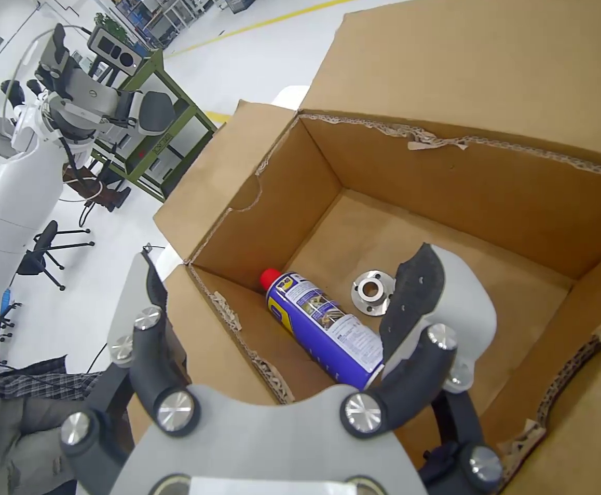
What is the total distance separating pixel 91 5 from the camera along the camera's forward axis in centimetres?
373.5

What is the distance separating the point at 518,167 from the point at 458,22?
133 mm

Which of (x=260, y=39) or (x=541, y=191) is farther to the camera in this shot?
(x=260, y=39)

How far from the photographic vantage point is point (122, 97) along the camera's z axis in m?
0.279

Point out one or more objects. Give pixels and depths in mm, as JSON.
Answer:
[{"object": "red cap", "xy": [270, 278], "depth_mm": 344}, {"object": "silver metal flange", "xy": [369, 291], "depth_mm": 319}]

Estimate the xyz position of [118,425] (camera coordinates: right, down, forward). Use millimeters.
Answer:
(-53, 52, 65)

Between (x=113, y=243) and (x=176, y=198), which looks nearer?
(x=176, y=198)

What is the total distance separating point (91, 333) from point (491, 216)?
8.104 ft

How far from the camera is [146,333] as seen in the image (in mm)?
74

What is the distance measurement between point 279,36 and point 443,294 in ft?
10.963

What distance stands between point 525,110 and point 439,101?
0.058 metres

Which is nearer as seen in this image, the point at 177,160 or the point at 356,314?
the point at 356,314

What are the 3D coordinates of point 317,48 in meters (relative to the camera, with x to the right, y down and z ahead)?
(0.150, -1.712, 2.029)

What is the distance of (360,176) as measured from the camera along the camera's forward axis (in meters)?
0.335

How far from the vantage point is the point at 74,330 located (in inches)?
74.17

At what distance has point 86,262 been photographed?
2.298 m

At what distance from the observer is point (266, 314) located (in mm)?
311

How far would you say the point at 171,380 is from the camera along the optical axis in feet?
0.213
